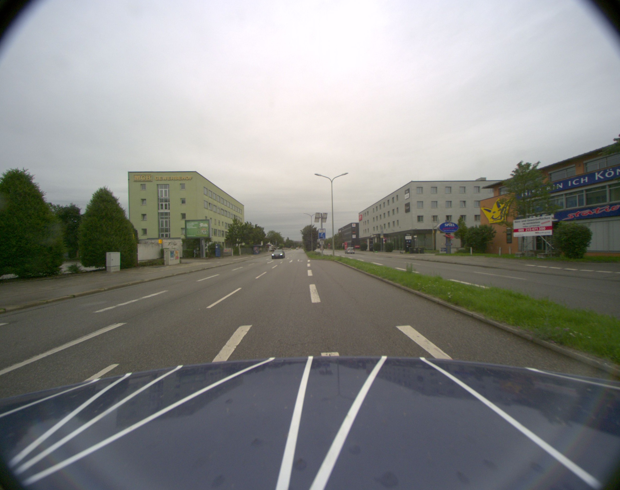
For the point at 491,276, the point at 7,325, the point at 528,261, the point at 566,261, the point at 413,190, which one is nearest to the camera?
the point at 7,325

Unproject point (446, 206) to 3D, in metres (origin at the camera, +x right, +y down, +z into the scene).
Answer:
(29.48, -8.90, 47.34)

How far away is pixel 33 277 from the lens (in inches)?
447

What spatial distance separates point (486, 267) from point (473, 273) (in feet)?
14.0

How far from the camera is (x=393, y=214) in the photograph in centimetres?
5767

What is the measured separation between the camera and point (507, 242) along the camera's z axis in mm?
28398

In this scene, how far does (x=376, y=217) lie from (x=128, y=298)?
6972 centimetres

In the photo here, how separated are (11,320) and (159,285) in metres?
5.50

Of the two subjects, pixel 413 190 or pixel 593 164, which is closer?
pixel 593 164

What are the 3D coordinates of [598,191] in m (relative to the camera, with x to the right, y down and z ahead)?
(25.95, -5.03, 19.67)

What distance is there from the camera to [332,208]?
26735 mm

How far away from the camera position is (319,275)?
42.0 ft

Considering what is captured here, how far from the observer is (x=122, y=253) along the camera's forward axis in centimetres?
1632

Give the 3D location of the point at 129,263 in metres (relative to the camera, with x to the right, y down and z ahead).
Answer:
(-14.15, 1.22, 16.98)

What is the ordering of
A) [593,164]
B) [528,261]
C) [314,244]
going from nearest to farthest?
[528,261] → [593,164] → [314,244]

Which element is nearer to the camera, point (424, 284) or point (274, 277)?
point (424, 284)

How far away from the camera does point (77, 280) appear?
1217cm

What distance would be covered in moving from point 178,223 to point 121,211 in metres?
35.1

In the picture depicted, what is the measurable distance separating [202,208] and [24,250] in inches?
1680

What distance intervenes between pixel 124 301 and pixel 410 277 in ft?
37.0

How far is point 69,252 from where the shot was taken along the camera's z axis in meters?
12.8

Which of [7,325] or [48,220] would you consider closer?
[7,325]

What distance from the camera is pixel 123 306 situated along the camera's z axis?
23.6ft
